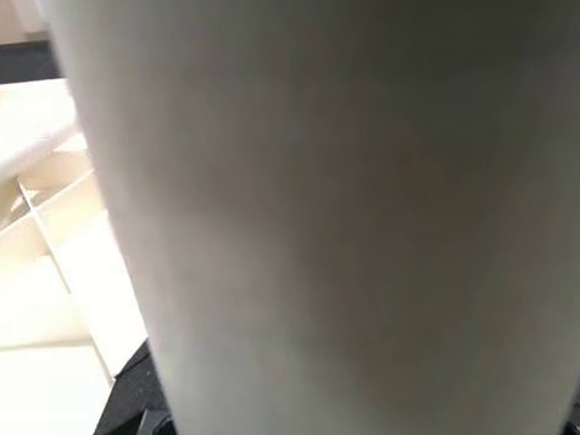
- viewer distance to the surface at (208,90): 1.7 in
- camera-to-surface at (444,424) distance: 2.4 in
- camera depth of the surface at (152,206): 2.0 in
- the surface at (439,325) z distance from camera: 2.0 in
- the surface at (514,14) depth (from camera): 1.6 in
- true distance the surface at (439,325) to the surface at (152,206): 1.3 in
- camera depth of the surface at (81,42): 1.8 in
